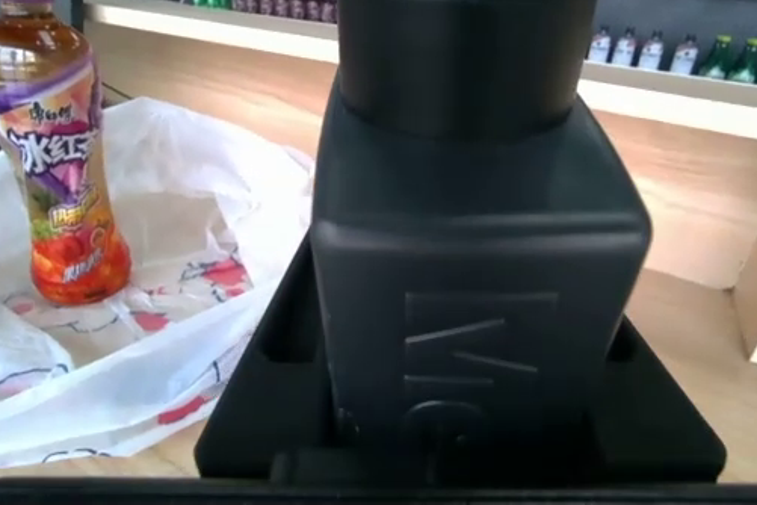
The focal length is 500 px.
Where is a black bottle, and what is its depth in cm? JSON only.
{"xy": [479, 230], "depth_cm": 5.2}
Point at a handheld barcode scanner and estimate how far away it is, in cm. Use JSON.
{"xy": [452, 378], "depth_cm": 6.5}
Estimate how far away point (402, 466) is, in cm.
6.4
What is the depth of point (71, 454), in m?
0.253
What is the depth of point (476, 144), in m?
0.062
